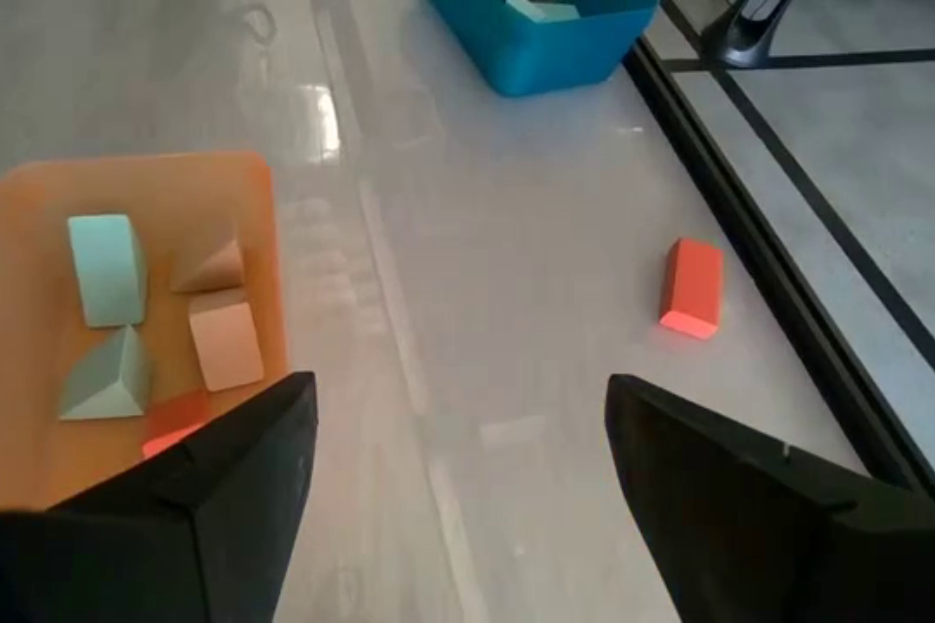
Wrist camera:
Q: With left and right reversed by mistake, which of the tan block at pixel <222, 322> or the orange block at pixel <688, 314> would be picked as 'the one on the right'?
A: the tan block
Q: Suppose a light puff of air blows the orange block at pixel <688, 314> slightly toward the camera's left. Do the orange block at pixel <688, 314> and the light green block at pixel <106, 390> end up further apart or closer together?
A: closer together
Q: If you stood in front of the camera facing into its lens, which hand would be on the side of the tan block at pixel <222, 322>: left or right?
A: right
